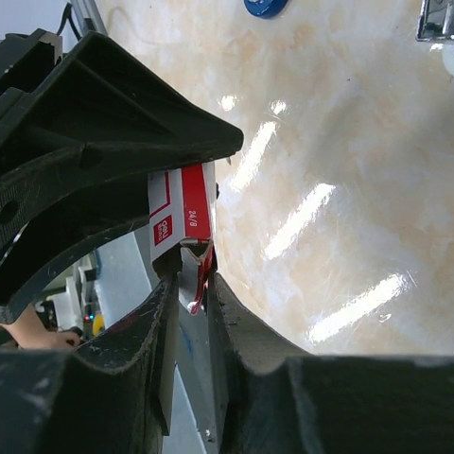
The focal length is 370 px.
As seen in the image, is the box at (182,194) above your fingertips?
Yes
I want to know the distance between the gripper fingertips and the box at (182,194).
Approx. 1.4 inches
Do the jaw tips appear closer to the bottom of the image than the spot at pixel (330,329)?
No
